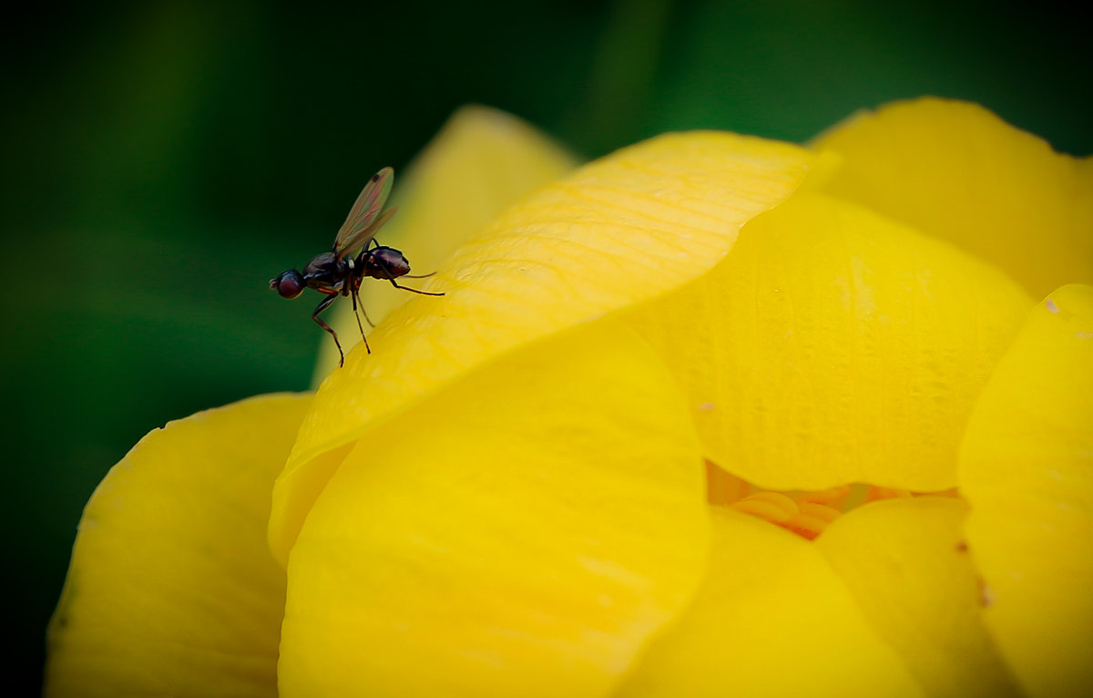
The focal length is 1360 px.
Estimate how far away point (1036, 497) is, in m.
0.03
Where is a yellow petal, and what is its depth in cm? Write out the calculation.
Location: (546, 282)
Endpoints: (274, 491), (772, 141)
Span in pixels = √((772 − 274)² + (491 − 141)²) = 609 px
Physical span ≈ 1.6 cm
Distance = focal length × physical span / span in pixels = 1360 × 1.6 / 609 = 3.6 cm
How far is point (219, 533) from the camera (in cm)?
4.1
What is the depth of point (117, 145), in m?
0.06
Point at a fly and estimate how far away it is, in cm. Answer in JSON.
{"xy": [353, 260], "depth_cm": 4.6}
